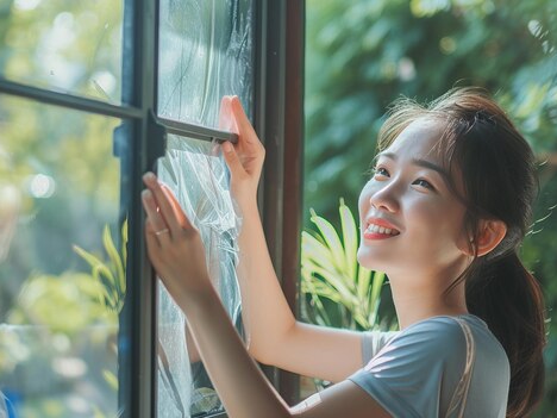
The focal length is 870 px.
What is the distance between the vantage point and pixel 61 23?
1187 millimetres

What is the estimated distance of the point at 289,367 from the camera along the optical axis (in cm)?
170

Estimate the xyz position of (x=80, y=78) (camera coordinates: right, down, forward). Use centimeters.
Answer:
(-28, -19, 123)

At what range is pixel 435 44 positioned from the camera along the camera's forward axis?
3782 millimetres

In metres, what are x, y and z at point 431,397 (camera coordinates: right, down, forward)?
(0.23, 0.28, 1.29)

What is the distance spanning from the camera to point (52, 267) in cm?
119

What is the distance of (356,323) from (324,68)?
2002 mm

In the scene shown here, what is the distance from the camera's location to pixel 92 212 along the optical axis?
1270 mm

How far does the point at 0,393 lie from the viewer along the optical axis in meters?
1.12

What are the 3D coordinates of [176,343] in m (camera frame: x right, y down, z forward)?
(-0.17, 0.23, 1.49)

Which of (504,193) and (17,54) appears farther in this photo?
(504,193)

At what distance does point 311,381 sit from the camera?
200 cm

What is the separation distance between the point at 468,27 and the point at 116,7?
8.64 feet

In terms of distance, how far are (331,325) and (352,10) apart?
7.04 ft

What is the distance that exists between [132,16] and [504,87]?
2458mm

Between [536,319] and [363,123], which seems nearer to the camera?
[536,319]

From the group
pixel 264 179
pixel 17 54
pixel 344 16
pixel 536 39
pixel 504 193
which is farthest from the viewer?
pixel 344 16

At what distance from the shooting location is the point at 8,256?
43.9 inches

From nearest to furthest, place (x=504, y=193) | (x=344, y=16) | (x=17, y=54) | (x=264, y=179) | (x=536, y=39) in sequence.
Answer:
1. (x=17, y=54)
2. (x=504, y=193)
3. (x=264, y=179)
4. (x=536, y=39)
5. (x=344, y=16)

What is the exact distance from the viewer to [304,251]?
194 centimetres

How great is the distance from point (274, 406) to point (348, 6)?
9.90ft

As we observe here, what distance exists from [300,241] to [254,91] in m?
0.34

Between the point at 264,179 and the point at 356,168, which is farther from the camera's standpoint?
the point at 356,168
